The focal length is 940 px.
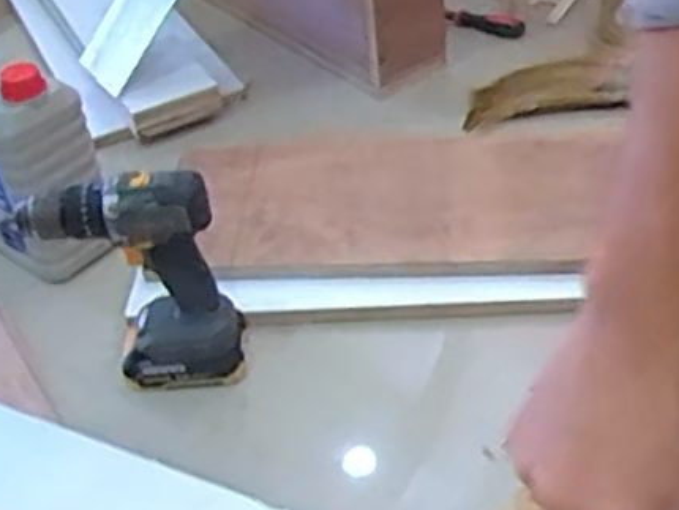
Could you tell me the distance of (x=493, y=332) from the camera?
93.6 centimetres

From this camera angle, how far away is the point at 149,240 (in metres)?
0.805

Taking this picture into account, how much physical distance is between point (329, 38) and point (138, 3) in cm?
29.9

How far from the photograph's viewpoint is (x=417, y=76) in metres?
1.284

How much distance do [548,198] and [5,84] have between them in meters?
0.580

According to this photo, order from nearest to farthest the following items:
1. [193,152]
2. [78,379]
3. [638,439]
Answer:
1. [638,439]
2. [78,379]
3. [193,152]

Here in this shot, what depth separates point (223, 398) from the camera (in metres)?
0.906

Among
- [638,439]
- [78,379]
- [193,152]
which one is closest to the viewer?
[638,439]

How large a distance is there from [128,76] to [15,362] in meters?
0.467

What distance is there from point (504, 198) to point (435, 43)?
0.329 m

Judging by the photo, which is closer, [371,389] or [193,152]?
[371,389]

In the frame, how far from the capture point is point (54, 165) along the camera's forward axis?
3.141 ft

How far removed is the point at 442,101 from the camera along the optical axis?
128.9 cm

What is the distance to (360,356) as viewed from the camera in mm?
936

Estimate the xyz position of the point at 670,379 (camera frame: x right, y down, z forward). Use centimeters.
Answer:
(12.8, 4.8, 36.9)

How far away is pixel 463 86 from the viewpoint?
132.1cm

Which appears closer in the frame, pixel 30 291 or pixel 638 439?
pixel 638 439

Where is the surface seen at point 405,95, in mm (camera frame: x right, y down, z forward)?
(89, -217, 1278)

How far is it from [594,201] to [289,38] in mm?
565

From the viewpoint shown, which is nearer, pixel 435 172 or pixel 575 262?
pixel 575 262

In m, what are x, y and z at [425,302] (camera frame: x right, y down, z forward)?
(0.086, 0.047, 0.940)

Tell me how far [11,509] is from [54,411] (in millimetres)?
146

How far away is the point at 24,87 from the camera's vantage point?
0.942m
